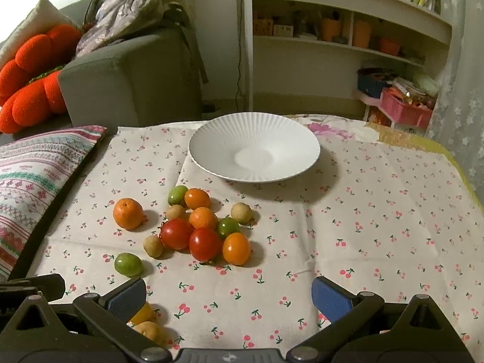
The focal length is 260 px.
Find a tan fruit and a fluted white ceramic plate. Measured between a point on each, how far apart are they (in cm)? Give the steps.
Tan fruit: at (150, 330), depth: about 22.1 cm
Fluted white ceramic plate: at (217, 137), depth: about 43.6 cm
Gap in the image plane: about 25.7 cm
Depth gap = 43.6 - 22.1 = 21.5 cm
Distance = sqrt(gap in the image plane^2 + depth gap^2) = sqrt(25.7^2 + 21.5^2) = 33.5 cm
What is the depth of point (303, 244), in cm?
30.7
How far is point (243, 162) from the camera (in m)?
0.417
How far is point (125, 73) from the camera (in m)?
0.424
